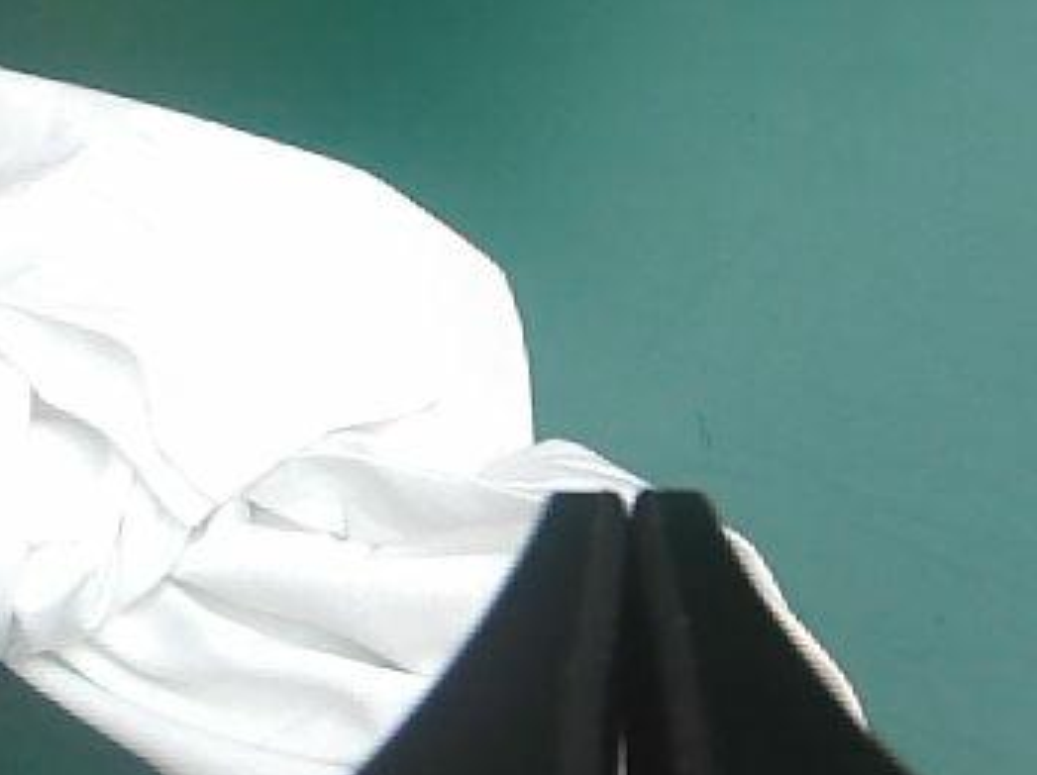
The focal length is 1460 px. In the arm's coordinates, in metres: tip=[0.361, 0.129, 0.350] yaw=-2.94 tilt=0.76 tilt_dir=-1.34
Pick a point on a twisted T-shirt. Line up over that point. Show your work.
Twisted T-shirt: at (141, 458)
Going straight down, the gripper lands at: (633, 747)
Error right in the picture: about -0.130 m
Error up in the picture: about 0.068 m
Picture right, in the arm's axes = (cos(yaw), sin(yaw)) = (cos(-2.94), sin(-2.94)) = (-0.980, -0.200)
Picture up, in the arm's axes = (-sin(yaw), cos(yaw)) = (0.200, -0.980)
Move = error right * picture right + error up * picture up = -0.130 * (-0.980, -0.200) + 0.068 * (0.200, -0.980) = (0.141, -0.041) m
Target = tip + move = (0.361, 0.129) + (0.141, -0.041) = (0.502, 0.088) m
Distance to move = sqrt(0.141^2 + (-0.041)^2) = 0.147 m
Lined up before the move (within 0.02 m)? 0.147 >= 0.02, so no
